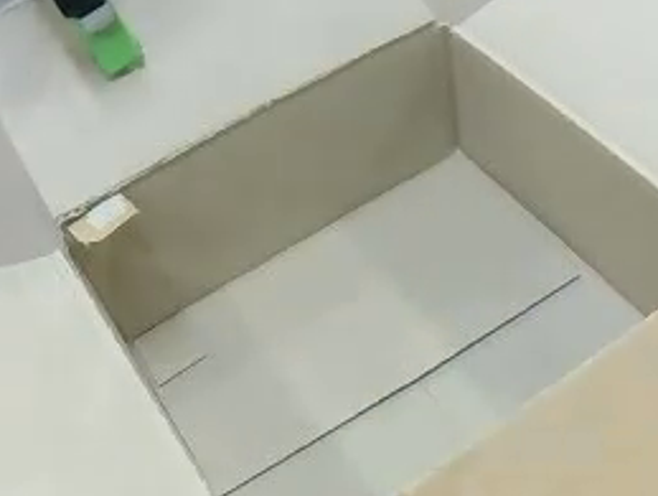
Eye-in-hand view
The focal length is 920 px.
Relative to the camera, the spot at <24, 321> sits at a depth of 0.413 m.
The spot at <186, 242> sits 0.511 m from the camera.
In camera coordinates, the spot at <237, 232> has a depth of 0.529 m.
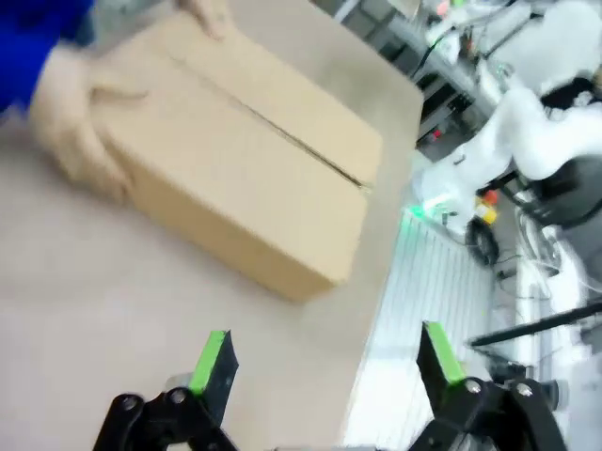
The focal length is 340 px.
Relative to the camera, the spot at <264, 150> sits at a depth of 0.365 m.
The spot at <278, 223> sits 0.340 m from the camera.
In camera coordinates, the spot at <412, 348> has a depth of 0.662 m.
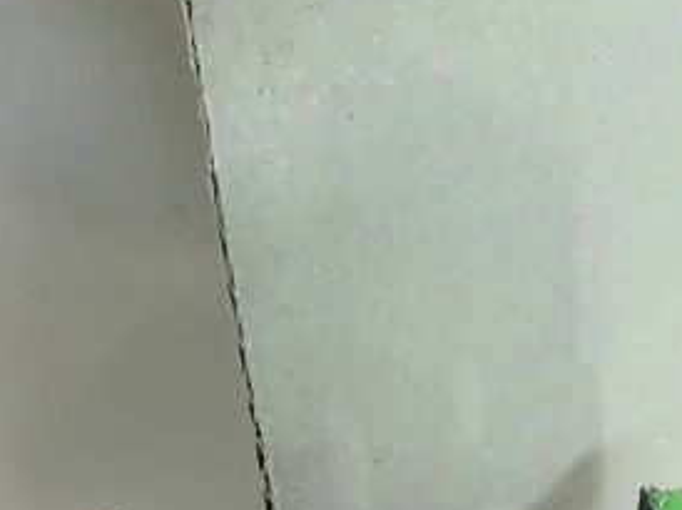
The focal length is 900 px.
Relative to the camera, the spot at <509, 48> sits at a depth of 0.132 m.
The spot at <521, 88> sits 0.134 m from the camera.
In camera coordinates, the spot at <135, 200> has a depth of 0.260 m.
